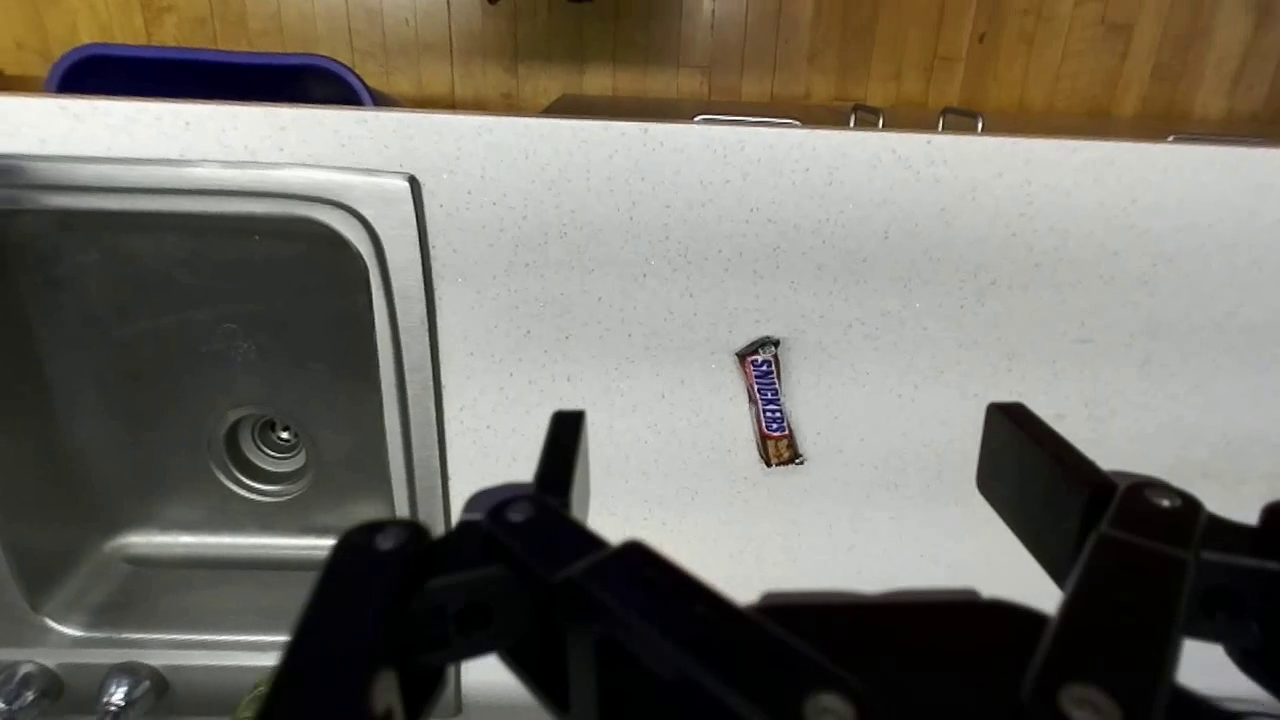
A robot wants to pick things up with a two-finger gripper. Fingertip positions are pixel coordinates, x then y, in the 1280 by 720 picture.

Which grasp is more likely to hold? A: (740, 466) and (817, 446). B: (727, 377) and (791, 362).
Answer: B

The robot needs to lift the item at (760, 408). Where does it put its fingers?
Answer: [[740, 410], [793, 398]]

